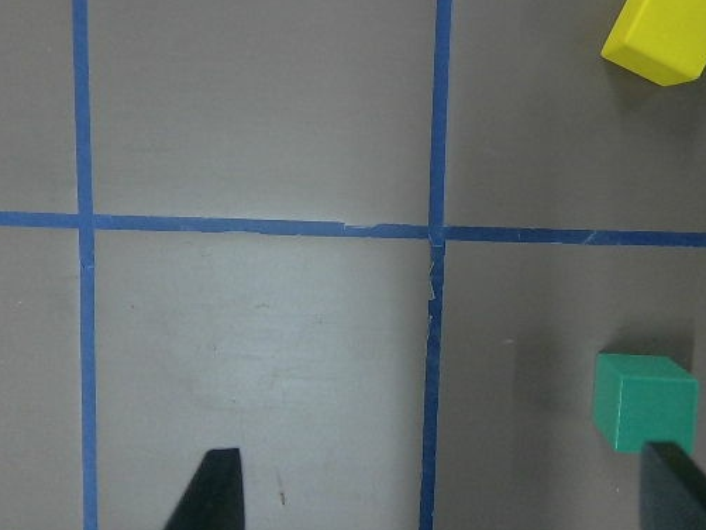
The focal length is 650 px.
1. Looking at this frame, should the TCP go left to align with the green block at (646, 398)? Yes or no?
no
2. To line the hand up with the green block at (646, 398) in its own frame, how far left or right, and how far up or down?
146 mm right, 76 mm down
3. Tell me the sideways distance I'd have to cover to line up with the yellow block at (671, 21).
151 mm right
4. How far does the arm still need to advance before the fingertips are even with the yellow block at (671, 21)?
237 mm
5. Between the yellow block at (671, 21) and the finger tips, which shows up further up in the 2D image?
the yellow block at (671, 21)
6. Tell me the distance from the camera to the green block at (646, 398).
402 mm
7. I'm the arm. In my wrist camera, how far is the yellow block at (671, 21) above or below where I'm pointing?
150 mm up
